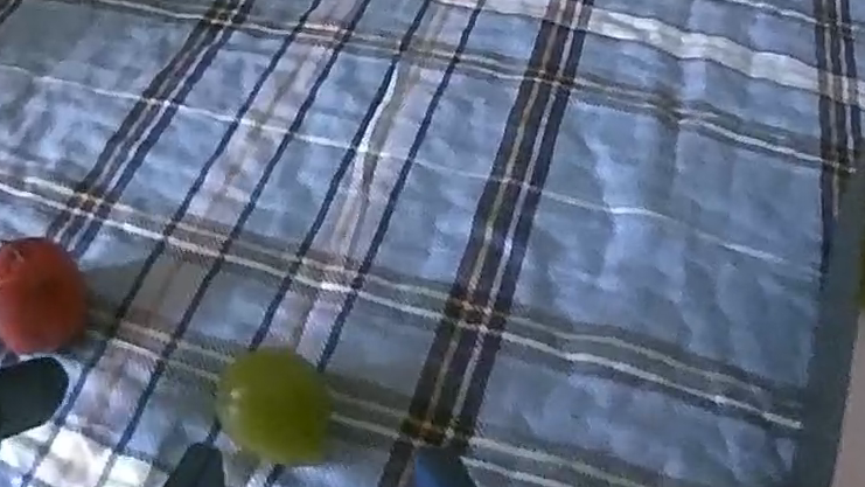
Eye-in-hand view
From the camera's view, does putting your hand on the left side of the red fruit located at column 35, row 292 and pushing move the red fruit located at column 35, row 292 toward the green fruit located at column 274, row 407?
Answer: Yes
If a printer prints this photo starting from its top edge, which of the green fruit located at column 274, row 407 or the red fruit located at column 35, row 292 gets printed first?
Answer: The red fruit
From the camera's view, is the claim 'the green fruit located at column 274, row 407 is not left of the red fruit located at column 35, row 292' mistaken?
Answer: No
